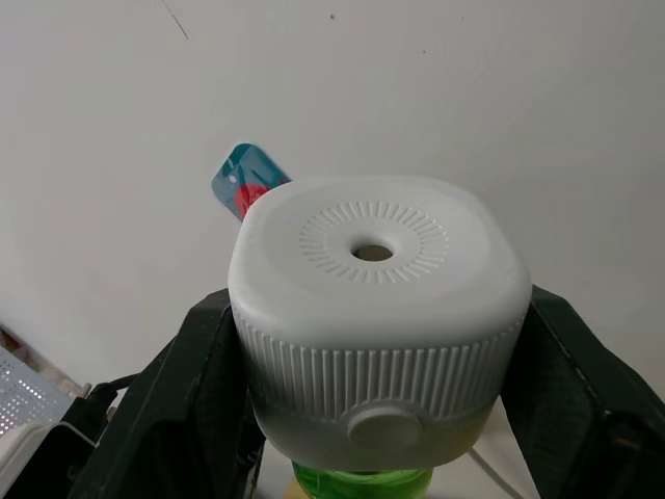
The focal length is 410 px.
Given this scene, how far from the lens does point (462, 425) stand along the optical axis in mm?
76

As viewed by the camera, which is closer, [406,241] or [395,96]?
[406,241]

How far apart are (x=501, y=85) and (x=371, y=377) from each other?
22.9 centimetres

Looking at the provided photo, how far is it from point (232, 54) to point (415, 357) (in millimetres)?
277

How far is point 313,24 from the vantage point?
0.251 m

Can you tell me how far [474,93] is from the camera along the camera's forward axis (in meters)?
0.245

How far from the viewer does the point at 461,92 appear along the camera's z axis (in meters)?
0.247

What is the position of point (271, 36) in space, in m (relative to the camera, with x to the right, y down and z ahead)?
(-0.040, -0.139, 0.264)

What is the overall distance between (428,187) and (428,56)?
0.179m

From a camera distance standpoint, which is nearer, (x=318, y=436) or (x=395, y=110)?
(x=318, y=436)

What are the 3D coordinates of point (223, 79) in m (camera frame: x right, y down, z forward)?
(-0.079, -0.123, 0.293)

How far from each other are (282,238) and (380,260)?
0.020m

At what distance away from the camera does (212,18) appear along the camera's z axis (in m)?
0.270

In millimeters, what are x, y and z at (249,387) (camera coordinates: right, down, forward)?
(-16, 26, 77)

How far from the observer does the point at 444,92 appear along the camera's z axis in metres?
0.250

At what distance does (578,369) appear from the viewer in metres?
0.062

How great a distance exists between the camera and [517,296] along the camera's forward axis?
6.8 cm

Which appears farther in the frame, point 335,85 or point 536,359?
point 335,85

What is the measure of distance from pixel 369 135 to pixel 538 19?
11.7 centimetres

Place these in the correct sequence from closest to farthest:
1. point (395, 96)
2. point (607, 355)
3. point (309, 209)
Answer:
point (607, 355) → point (309, 209) → point (395, 96)

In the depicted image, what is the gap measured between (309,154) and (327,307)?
9.88 inches

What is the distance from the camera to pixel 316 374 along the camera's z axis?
0.221 feet

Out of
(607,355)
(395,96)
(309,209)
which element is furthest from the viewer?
(395,96)
